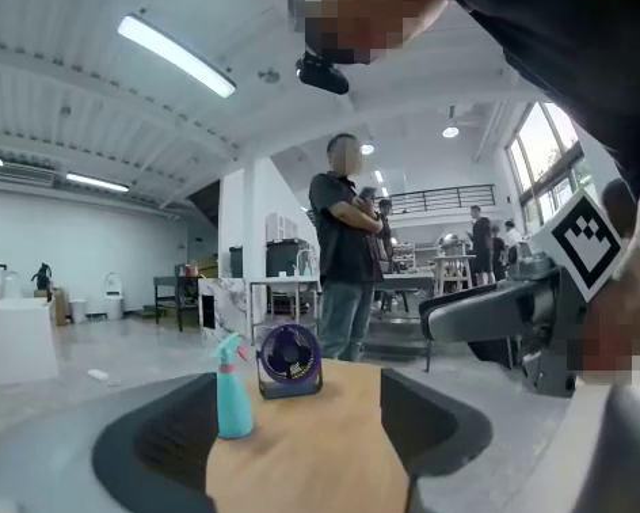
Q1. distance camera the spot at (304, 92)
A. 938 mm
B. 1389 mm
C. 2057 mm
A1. C. 2057 mm

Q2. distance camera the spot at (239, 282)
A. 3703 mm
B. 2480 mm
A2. B. 2480 mm

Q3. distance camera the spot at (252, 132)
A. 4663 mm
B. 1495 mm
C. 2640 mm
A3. C. 2640 mm

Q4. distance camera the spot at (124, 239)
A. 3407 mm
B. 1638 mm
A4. A. 3407 mm

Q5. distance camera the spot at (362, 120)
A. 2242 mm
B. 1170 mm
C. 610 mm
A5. A. 2242 mm

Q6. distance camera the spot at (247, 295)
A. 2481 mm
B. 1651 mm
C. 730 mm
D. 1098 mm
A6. A. 2481 mm

